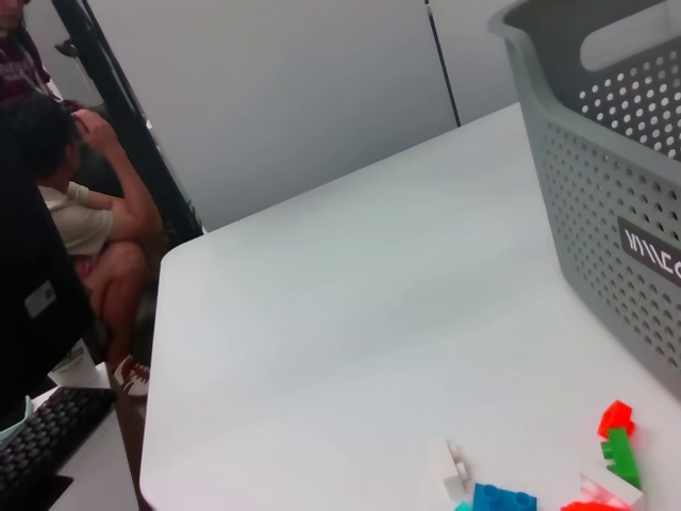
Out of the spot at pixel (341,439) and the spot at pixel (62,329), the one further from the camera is the spot at pixel (62,329).
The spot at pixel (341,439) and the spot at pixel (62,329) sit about 61.2 cm from each other.
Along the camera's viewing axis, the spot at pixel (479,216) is 59.5 cm out.
